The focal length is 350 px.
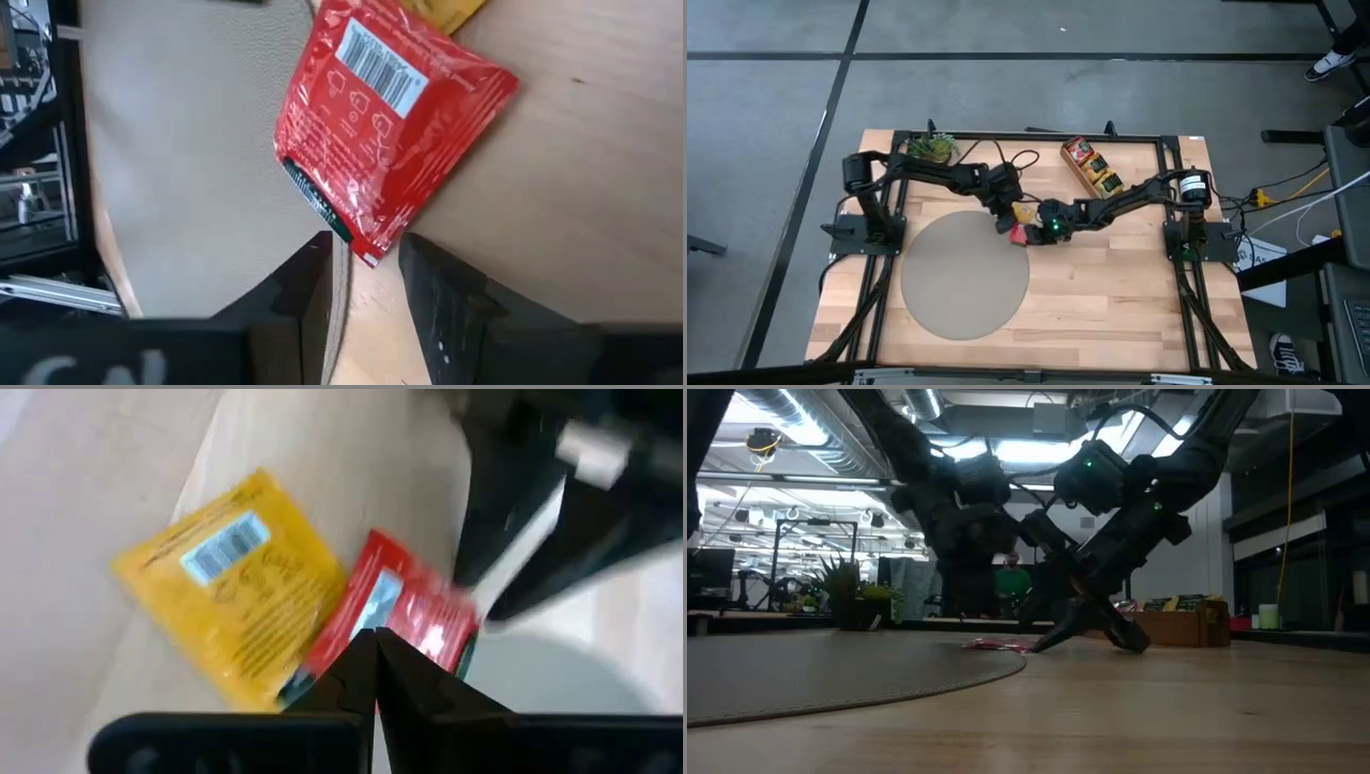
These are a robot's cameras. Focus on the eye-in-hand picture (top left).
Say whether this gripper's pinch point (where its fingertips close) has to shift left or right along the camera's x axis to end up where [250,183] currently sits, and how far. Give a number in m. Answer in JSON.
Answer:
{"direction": "left", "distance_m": 0.051}

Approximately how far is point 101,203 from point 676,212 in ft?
1.49

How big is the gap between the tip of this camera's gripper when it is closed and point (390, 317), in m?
0.02

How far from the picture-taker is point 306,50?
0.342 ft

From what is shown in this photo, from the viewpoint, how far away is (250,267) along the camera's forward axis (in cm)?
17.2

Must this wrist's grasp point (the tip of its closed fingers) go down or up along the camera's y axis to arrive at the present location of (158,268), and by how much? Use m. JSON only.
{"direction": "down", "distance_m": 0.043}

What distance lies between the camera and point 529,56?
0.236 ft

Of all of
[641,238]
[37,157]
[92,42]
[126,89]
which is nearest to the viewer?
[641,238]

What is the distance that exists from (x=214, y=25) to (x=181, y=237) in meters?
0.14

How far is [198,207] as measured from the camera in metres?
0.20

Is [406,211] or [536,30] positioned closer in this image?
[536,30]

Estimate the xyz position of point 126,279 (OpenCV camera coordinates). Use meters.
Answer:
(-0.228, 0.093, 0.367)

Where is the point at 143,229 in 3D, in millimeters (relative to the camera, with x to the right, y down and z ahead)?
(-165, 32, 290)

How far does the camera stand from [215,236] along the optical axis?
19.4cm

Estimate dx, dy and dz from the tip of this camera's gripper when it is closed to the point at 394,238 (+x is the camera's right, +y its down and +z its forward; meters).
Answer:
(0.006, -0.004, -0.003)

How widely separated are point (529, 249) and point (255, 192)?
0.373ft

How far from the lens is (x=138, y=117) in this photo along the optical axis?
0.25 m

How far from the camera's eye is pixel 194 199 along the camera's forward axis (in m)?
0.20

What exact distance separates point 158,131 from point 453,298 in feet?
0.71

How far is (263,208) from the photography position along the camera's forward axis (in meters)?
0.15

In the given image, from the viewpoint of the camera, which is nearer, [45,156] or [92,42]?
[92,42]

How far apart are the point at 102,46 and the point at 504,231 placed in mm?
322

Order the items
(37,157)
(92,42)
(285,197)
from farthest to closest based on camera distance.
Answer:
(37,157) > (92,42) > (285,197)

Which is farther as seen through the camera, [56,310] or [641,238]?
[56,310]

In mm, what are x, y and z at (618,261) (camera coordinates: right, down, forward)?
(55, 14, 67)

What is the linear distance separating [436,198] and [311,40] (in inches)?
2.31

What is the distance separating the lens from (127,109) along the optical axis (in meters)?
0.26
